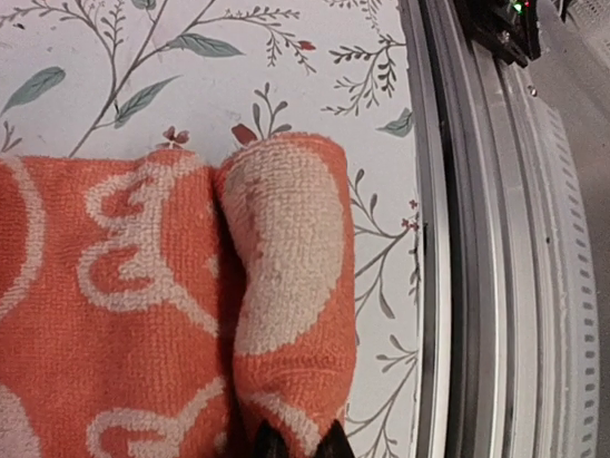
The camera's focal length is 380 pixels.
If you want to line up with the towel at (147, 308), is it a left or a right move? left
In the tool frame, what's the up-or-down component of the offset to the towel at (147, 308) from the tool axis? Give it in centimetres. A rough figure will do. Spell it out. up: four centimetres
